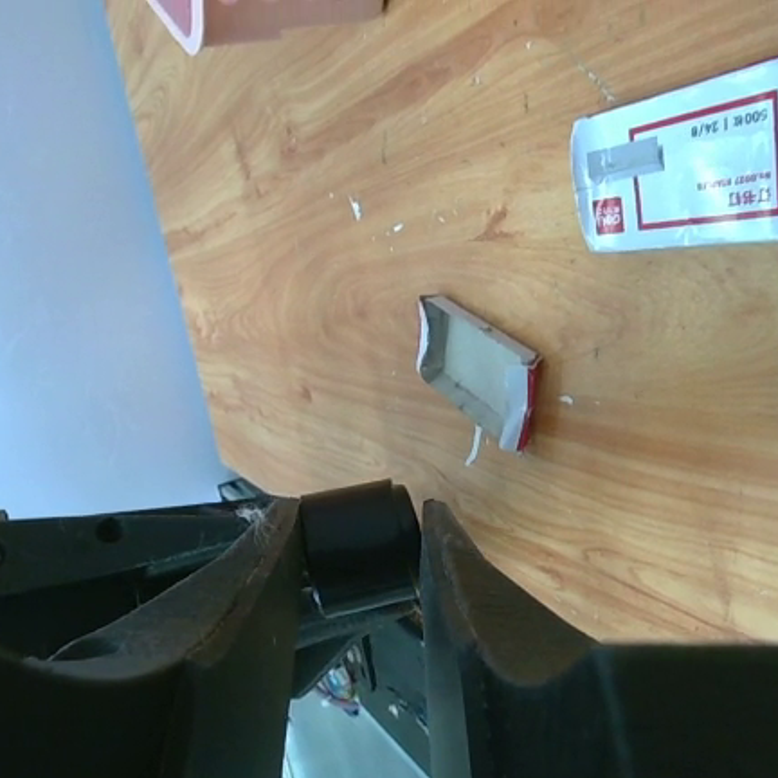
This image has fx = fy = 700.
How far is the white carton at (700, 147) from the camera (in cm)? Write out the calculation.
Real span ≈ 3.8 cm
Edges: (693, 85), (711, 243)
Span in pixels = √((711 − 693)² + (243 − 85)²) = 159 px
Distance = focal length × real span ÷ span in pixels = 700 × 3.8 ÷ 159 = 16.7 cm
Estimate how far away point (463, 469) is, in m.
0.340
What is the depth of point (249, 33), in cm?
25.7
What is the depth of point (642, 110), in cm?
18.1
